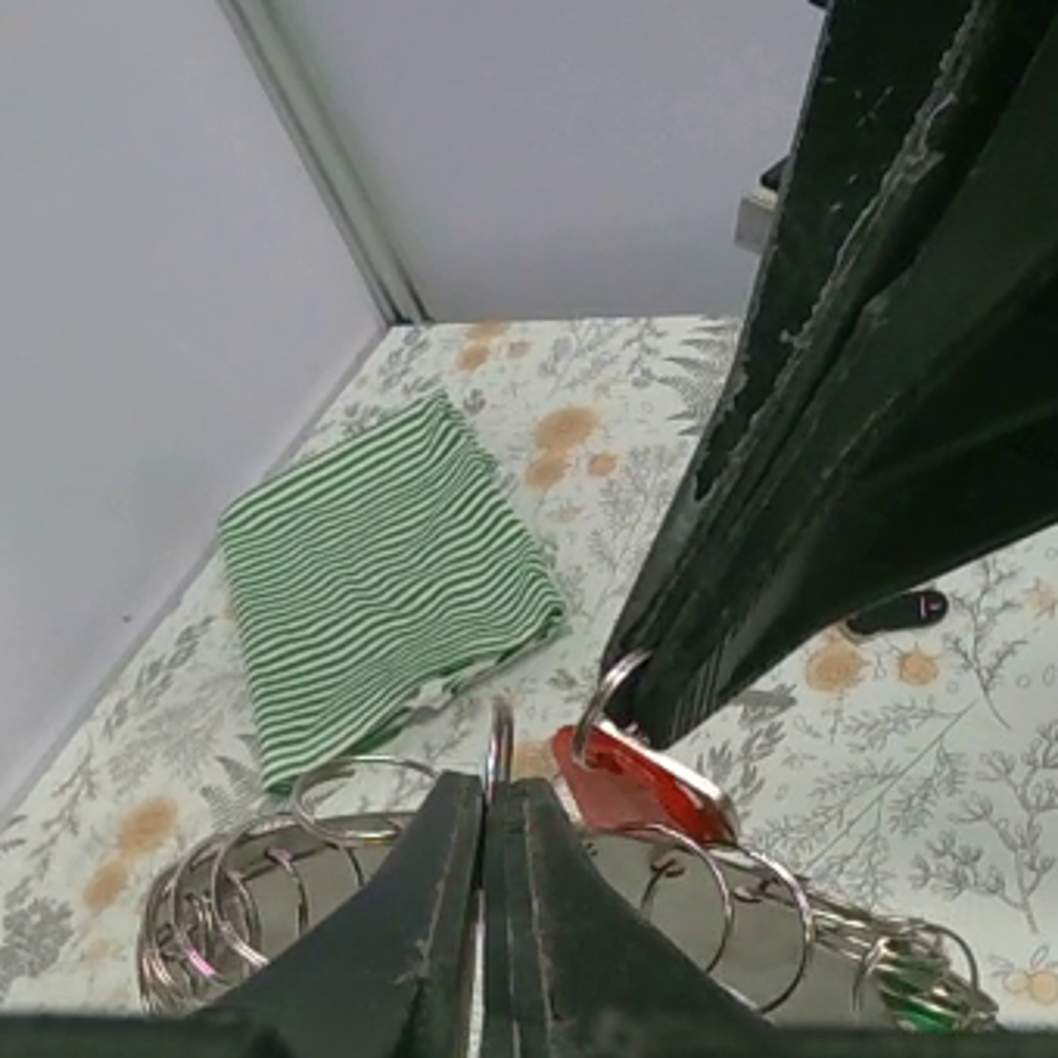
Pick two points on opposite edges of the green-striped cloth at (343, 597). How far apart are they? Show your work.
Real size ≈ 18.7 cm
Opposite edges: (244, 655), (505, 504)
Size in pixels = √((505 − 244)² + (655 − 504)²) = 302 px
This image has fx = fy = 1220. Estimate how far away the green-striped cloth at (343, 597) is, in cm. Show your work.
Depth = focal length × real size / size in pixels = 1220 × 18.7 / 302 = 75.5 cm
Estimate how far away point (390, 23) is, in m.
0.818
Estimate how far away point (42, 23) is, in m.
0.731
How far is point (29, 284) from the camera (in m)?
0.749
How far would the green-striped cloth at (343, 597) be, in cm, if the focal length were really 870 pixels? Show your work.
Depth = focal length × real size / size in pixels = 870 × 18.7 / 302 = 53.9 cm
